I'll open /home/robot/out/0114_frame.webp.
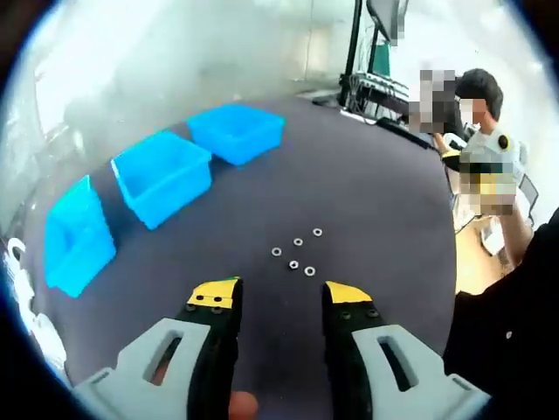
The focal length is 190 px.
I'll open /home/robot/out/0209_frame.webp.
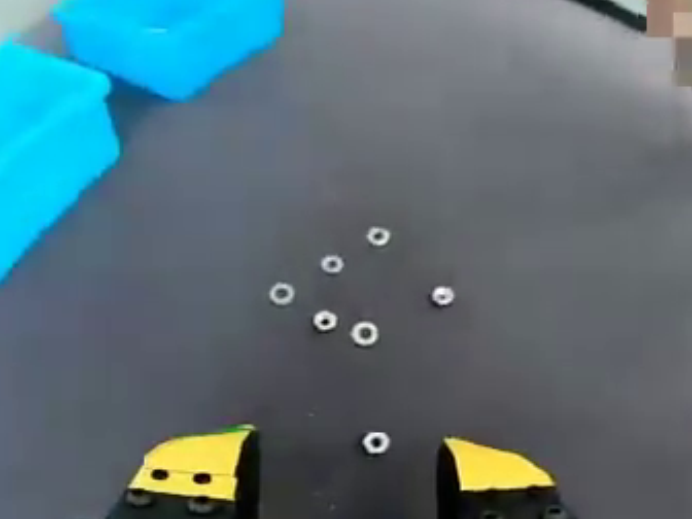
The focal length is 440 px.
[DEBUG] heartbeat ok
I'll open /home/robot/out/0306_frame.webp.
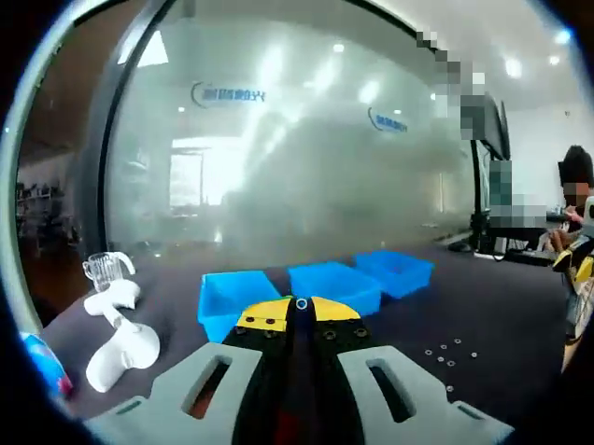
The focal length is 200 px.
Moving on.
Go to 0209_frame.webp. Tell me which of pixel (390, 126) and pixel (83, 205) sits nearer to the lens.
Pixel (83, 205)

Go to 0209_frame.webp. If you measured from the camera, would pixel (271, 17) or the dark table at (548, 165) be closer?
The dark table at (548, 165)

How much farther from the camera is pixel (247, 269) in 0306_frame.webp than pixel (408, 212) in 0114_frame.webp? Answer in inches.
13.0 in

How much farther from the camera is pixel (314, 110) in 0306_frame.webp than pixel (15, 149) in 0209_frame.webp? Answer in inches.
16.9 in

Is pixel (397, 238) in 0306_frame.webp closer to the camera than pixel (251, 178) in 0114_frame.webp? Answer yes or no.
No

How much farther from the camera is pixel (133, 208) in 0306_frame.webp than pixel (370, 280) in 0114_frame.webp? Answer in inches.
10.6 in

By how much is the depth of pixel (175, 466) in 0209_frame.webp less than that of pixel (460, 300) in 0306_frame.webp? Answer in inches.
6.8 in

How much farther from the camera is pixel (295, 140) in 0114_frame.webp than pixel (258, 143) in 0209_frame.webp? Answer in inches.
4.9 in

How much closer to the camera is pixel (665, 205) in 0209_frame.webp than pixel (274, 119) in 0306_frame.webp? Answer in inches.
12.5 in

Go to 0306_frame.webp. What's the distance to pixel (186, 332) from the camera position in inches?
9.0 in

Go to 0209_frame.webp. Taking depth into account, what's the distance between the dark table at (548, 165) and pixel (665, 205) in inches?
3.6 in

